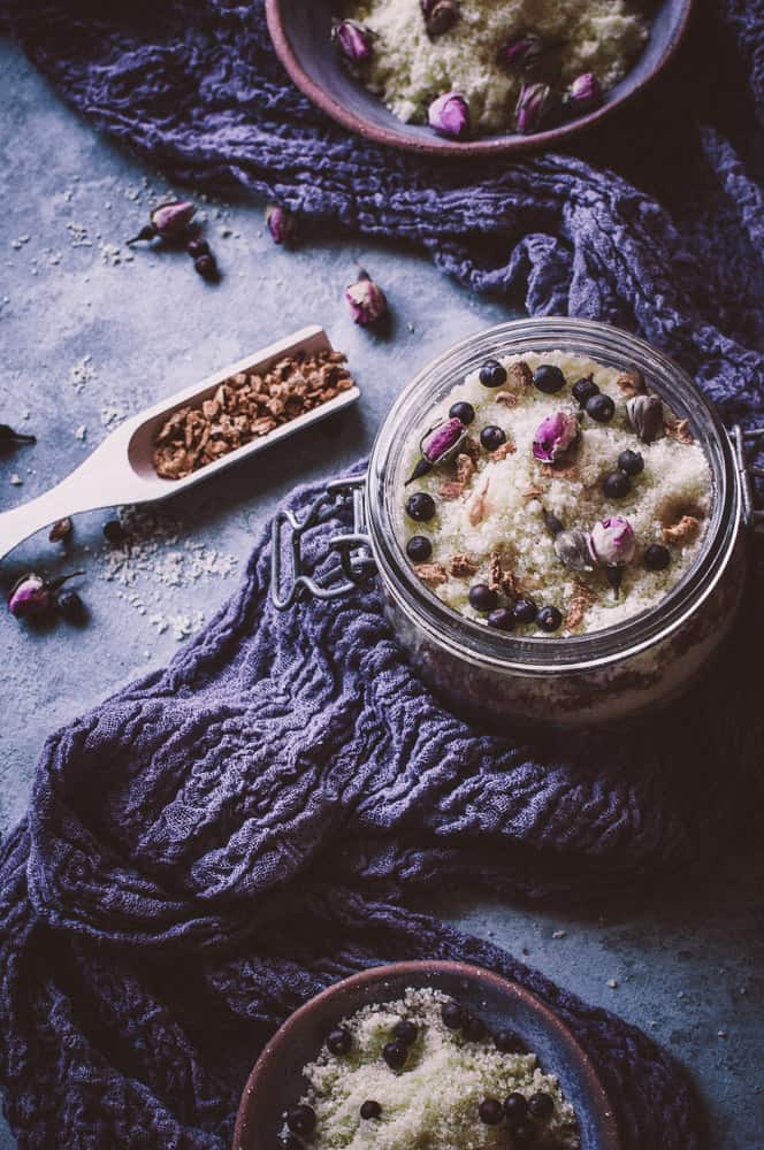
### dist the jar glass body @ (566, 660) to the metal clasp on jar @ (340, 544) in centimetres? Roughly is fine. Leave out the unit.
7

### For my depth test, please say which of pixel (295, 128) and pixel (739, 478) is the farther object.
pixel (295, 128)

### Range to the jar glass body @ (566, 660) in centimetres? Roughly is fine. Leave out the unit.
47

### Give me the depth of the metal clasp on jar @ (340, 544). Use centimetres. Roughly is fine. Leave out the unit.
51

